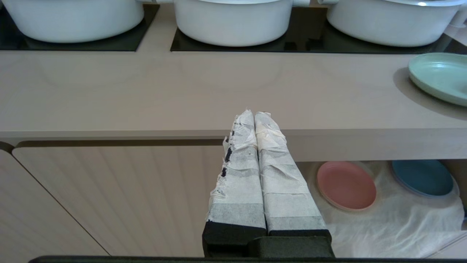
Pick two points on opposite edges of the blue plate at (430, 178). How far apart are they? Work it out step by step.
Actual size ≈ 18.9 cm
Edges: (396, 178), (452, 178)
Size in the image = 452 - 396 = 56 px
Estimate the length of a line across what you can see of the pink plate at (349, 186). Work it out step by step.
Actual size ≈ 19.0 cm
Edges: (318, 186), (375, 186)
Size in the image = 375 - 318 = 57 px
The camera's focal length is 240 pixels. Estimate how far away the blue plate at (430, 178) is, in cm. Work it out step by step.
Depth = focal length * actual size / size in the image = 240 * 18.9 / 56 = 81.0 cm
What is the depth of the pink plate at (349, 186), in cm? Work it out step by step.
Depth = focal length * actual size / size in the image = 240 * 19.0 / 57 = 80.0 cm
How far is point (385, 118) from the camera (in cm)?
42.9
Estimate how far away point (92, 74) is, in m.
0.499
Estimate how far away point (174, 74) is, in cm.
51.0
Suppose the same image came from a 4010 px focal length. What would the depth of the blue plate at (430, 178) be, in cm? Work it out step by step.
Depth = focal length * actual size / size in the image = 4010 * 18.9 / 56 = 1353.4 cm
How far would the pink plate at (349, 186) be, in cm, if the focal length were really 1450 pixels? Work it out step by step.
Depth = focal length * actual size / size in the image = 1450 * 19.0 / 57 = 483.3 cm
